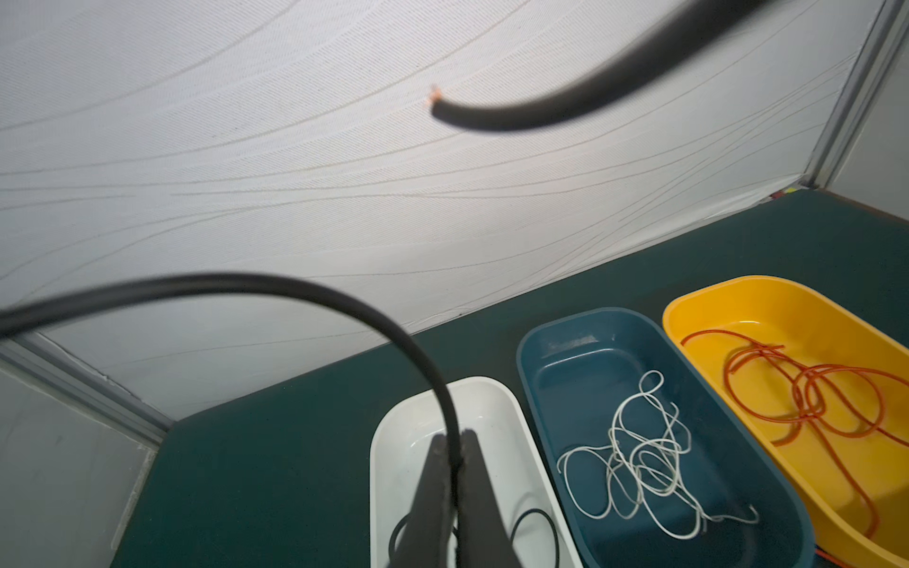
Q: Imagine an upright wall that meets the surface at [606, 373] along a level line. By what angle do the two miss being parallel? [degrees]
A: ~86°
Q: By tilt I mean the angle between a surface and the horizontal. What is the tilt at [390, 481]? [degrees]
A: ~81°
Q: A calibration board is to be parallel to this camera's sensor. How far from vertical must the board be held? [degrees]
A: ~40°
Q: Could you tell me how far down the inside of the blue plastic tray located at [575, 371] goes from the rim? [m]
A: ~0.06 meters
